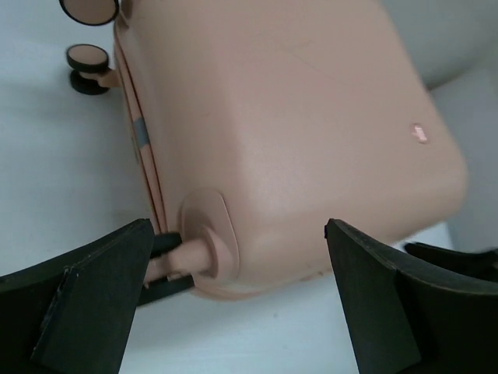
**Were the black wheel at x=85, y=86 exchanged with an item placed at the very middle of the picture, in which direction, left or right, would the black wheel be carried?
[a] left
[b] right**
b

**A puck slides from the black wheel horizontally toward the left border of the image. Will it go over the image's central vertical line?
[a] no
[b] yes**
a

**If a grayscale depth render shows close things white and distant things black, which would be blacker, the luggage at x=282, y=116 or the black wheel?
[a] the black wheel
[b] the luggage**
a

